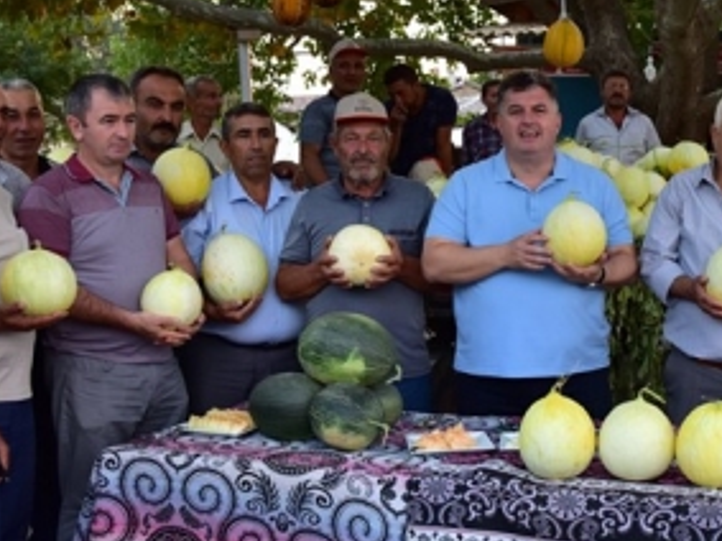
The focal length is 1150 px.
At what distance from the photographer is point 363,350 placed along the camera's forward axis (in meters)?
4.14

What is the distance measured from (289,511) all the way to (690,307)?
1.75m

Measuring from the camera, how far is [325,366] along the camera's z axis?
4.15 meters

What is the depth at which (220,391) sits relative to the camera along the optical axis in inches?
202

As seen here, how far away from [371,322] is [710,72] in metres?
4.48

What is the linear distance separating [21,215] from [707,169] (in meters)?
2.68

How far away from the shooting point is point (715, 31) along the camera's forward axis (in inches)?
285

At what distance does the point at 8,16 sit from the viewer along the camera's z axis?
24.4 ft

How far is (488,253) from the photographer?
14.6 ft

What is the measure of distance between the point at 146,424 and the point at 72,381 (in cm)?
34

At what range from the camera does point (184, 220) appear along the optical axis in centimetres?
563

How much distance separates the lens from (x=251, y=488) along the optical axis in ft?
12.8

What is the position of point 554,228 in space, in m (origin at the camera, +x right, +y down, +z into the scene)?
(0.73, -0.16, 4.28)

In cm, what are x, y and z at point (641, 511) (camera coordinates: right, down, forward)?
(83, 72, 333)

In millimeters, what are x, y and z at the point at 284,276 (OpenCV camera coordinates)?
(-314, 27, 4960)

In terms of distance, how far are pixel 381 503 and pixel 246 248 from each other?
5.04ft

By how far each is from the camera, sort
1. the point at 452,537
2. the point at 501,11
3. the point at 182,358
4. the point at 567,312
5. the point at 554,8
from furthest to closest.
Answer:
the point at 501,11, the point at 554,8, the point at 182,358, the point at 567,312, the point at 452,537

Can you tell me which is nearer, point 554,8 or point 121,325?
point 121,325

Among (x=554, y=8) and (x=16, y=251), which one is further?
(x=554, y=8)

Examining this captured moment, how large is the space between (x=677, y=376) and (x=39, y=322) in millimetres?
2387

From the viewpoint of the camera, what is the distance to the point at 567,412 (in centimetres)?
354

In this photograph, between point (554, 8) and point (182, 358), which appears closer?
point (182, 358)

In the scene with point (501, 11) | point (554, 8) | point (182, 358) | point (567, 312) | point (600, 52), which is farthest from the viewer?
point (501, 11)
